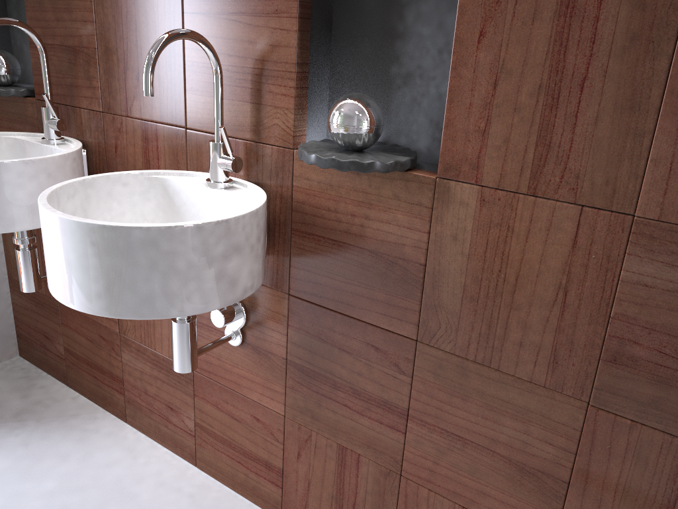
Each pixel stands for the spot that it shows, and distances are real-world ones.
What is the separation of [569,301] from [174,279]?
64 cm

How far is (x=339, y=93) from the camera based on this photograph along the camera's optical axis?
1.22m

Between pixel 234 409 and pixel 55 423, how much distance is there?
2.29 feet

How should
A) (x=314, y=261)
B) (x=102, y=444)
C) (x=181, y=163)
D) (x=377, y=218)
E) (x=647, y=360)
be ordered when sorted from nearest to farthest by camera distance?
(x=647, y=360) → (x=377, y=218) → (x=314, y=261) → (x=181, y=163) → (x=102, y=444)

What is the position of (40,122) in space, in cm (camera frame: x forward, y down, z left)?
(169, -38, 86)

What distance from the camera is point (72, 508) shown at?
4.93 feet

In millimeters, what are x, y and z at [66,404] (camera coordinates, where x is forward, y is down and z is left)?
(1909, 488, 886)

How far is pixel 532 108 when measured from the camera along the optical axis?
0.89 m

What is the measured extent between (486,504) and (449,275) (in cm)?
46

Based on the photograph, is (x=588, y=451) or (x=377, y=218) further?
(x=377, y=218)

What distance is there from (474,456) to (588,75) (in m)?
0.70

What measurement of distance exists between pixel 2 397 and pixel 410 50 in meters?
1.71

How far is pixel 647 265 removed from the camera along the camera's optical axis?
0.85 metres

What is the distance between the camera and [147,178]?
1296mm

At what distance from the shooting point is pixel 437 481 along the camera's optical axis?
1.18m

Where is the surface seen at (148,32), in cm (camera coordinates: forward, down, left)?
(133, -50, 43)

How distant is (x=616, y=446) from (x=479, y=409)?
23 cm

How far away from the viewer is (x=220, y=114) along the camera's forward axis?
120 cm

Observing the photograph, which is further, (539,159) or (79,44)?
(79,44)

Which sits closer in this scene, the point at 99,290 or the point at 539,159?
the point at 539,159

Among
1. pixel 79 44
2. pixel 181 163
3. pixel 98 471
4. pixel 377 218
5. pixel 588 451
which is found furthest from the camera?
pixel 98 471

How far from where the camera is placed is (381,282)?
1.13m

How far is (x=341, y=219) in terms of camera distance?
1150 millimetres
